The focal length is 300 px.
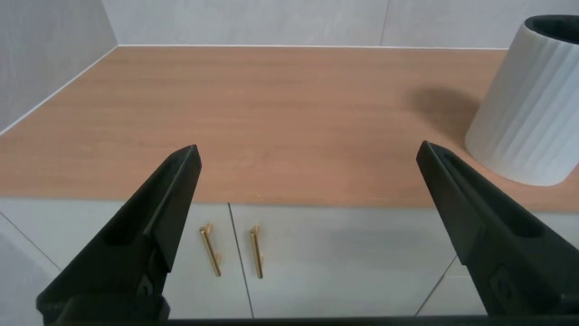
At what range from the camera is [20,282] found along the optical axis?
0.596 meters

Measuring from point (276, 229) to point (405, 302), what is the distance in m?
0.434

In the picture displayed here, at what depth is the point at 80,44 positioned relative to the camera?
0.726m

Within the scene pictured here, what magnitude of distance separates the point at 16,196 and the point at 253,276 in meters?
0.444

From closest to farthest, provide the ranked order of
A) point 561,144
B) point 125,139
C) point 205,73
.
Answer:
point 561,144, point 125,139, point 205,73

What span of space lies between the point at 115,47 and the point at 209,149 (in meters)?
0.619

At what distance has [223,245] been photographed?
54.6 cm

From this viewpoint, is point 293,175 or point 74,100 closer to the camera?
point 293,175

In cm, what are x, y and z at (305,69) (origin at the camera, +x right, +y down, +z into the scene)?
(4.0, -25.6, 77.2)

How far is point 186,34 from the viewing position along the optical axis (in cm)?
87.8

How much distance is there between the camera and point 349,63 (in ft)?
2.661

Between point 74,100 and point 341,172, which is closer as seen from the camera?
point 341,172

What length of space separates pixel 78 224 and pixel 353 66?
0.717m

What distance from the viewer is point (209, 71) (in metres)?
0.752

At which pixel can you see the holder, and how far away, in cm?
(534,100), 38.8 cm

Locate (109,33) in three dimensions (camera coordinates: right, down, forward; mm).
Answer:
(-517, -379, 828)

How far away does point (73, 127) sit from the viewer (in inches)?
21.82

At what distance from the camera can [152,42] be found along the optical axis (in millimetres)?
893
